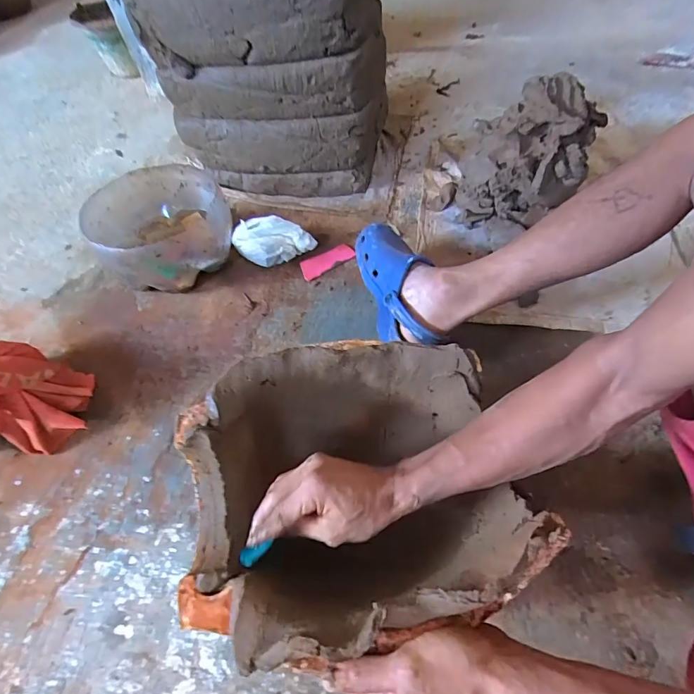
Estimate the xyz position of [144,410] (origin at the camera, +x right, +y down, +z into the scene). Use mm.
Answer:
(-309, 97, 610)

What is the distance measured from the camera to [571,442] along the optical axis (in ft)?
1.193

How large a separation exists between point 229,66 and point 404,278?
47.2 cm

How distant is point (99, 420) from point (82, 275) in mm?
343

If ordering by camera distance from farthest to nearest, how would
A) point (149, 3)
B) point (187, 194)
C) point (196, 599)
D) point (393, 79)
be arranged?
point (393, 79), point (187, 194), point (149, 3), point (196, 599)

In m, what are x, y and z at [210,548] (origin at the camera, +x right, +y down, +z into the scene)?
(-0.136, 0.200, 0.397)

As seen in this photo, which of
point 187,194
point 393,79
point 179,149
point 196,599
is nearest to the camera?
point 196,599

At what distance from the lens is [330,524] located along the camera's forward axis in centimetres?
37.2

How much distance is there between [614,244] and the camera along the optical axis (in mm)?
494

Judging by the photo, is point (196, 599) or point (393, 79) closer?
point (196, 599)

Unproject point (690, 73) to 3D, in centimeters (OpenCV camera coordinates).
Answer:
(86.1, -68.6, 100.5)

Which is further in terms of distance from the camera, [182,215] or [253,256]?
[182,215]

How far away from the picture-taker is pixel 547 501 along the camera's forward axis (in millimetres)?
493

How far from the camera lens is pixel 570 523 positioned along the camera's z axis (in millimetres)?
478

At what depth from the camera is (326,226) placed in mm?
824

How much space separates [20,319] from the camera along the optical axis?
724 millimetres

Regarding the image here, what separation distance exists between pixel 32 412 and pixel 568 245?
29.29 inches

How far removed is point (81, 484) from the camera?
55.0 cm

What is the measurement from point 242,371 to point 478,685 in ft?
1.085

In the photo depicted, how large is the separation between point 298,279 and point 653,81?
1.055 metres

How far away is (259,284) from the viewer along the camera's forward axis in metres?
0.749

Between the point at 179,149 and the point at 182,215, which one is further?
the point at 179,149

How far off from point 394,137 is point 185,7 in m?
0.534
